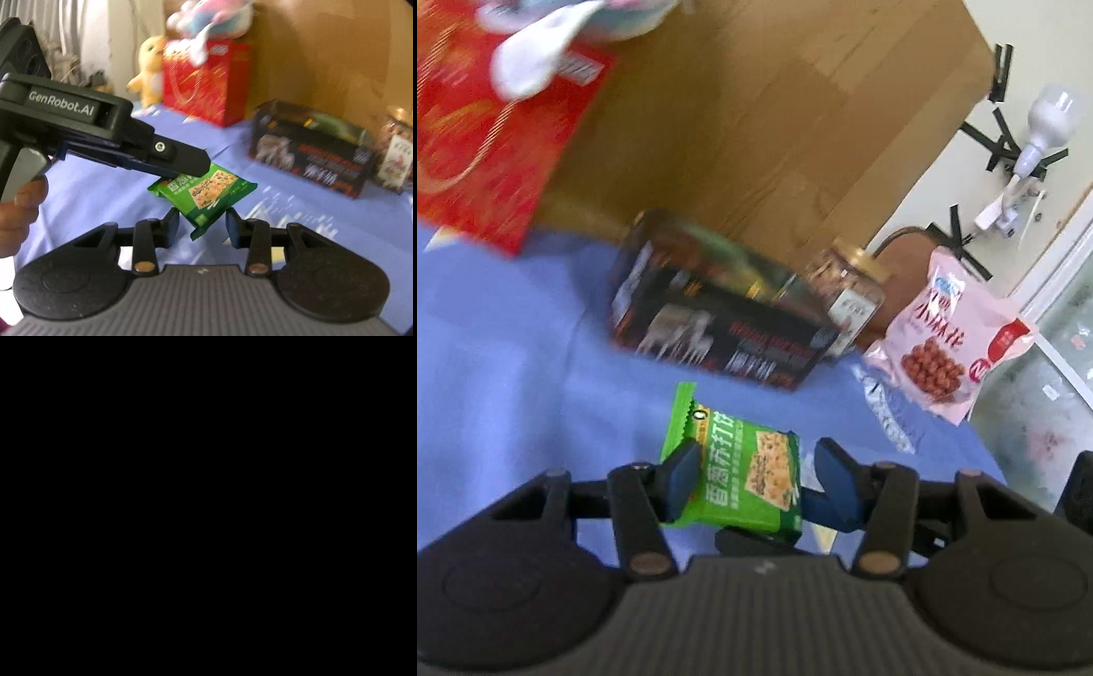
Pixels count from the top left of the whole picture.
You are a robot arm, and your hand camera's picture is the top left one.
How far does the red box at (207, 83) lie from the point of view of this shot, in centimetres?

Approximately 40.4 cm.

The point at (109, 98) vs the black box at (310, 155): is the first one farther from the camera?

no

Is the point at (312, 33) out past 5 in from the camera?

yes

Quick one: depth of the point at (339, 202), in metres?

Estimated at 0.222 m.

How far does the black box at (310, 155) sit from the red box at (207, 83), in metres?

Roughly 0.272 m.

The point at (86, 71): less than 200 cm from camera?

yes

